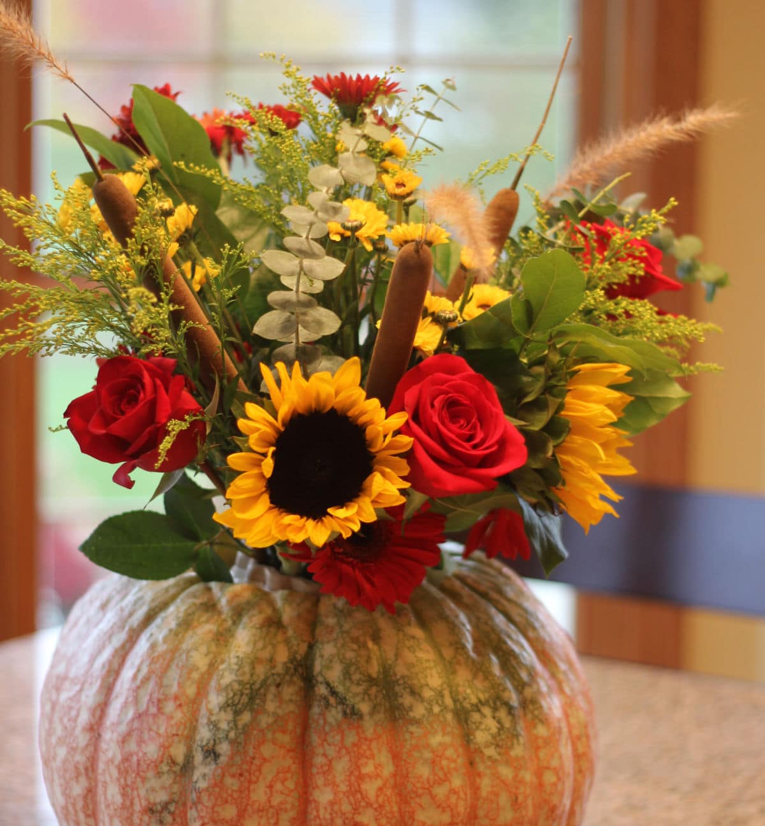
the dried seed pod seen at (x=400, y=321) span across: 2cm.
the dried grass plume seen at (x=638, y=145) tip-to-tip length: 13cm.
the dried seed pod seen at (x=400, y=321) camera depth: 71cm.
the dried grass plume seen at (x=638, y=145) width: 2cm.
